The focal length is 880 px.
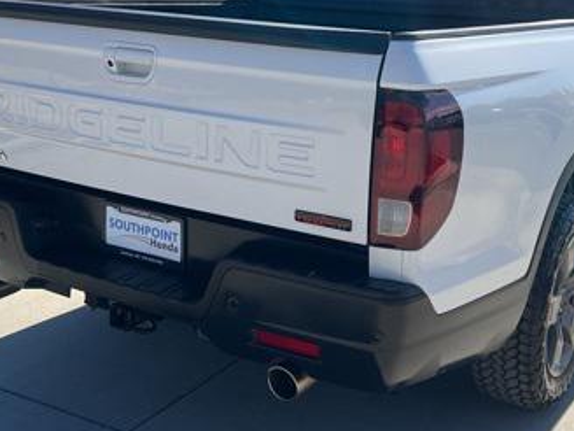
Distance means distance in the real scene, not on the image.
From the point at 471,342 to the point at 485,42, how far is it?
35.8 inches

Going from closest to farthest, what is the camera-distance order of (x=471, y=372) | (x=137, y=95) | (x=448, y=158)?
1. (x=448, y=158)
2. (x=137, y=95)
3. (x=471, y=372)

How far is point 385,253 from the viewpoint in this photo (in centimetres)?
244

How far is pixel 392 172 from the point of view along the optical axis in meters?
2.37

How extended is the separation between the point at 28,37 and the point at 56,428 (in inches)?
55.4

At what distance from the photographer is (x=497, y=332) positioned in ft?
9.19

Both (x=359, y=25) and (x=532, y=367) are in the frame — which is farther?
(x=359, y=25)

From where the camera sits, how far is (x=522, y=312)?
299cm

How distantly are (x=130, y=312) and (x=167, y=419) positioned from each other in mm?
535

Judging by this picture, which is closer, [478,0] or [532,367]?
[532,367]

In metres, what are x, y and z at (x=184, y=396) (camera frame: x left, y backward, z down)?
(0.40, -3.56, 0.70)

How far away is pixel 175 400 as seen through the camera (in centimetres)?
354

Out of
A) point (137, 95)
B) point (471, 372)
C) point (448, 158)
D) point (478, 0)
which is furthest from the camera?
point (478, 0)

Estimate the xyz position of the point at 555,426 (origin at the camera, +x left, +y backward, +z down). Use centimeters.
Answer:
(-101, -334, 79)

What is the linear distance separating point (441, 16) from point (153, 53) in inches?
70.5

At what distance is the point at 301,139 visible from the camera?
2.49 m

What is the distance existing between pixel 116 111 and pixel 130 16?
1.01 ft

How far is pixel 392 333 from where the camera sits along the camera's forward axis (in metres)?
2.41

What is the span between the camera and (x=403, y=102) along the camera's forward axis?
2.31 meters

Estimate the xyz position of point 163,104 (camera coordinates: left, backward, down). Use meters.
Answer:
(0.38, -2.75, -0.35)

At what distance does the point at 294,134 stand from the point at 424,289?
568 mm

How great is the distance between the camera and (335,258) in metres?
2.55

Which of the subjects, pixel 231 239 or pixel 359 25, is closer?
pixel 231 239
